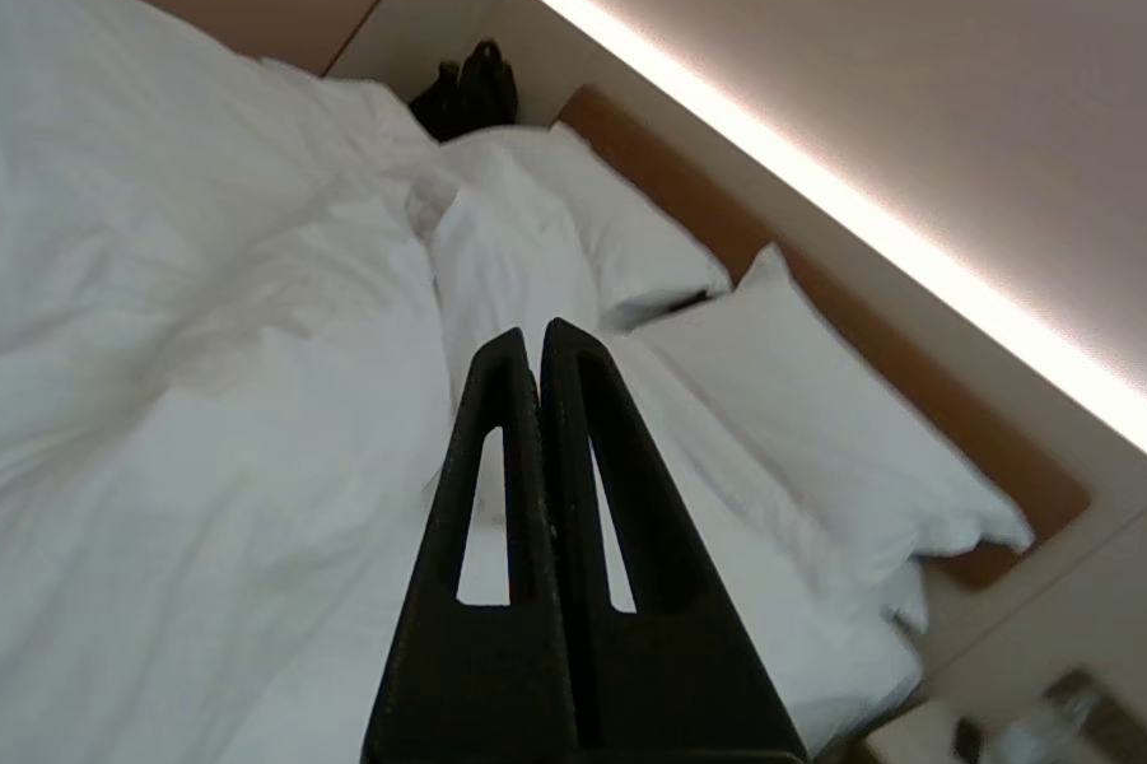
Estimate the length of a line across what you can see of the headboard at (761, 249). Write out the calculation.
True size ≈ 162.7 cm
Edges: (581, 87), (1067, 524)
Size in pixels = √((1067 - 581)² + (524 - 87)²) = 654 px
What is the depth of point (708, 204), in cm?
210.4
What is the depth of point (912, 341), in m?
1.75
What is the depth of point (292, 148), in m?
1.47
